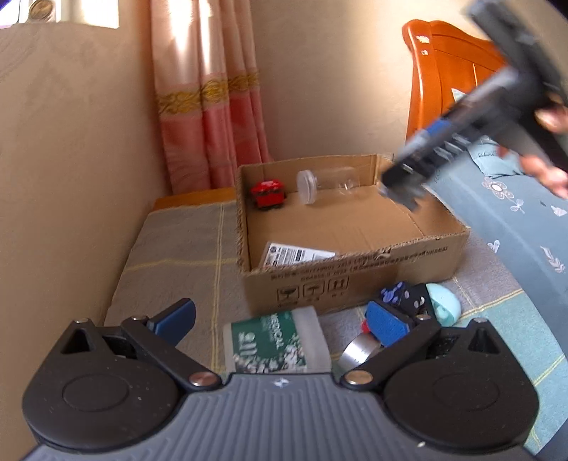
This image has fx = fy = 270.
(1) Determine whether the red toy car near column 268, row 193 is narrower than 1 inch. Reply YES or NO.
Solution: NO.
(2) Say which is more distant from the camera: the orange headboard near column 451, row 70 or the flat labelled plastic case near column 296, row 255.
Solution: The orange headboard.
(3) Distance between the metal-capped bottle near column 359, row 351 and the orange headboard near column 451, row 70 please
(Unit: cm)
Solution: 124.3 centimeters.
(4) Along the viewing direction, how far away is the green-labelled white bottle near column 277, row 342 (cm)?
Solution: 20.2 centimeters.
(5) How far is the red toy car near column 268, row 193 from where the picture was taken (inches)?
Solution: 15.5 inches.
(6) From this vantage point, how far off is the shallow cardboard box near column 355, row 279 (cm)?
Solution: 24.3 centimeters.
